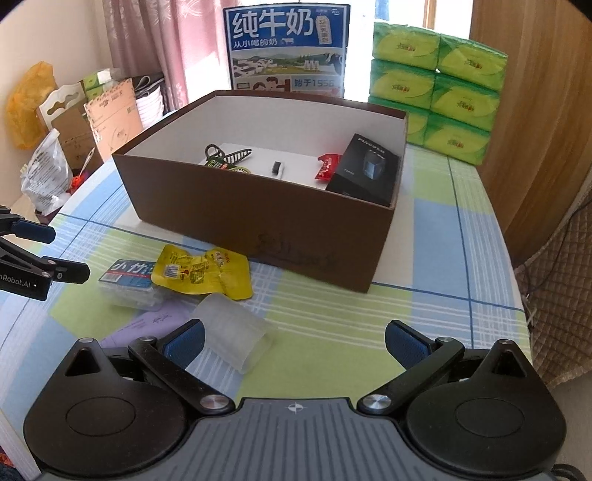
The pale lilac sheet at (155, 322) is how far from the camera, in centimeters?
25.4 cm
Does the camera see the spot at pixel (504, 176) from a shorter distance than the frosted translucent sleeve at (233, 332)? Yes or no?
No
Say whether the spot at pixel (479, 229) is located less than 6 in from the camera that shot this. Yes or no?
No
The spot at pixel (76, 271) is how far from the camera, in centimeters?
18.3 cm
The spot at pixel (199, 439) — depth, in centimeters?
4.4 cm
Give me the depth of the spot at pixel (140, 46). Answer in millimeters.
1197 mm
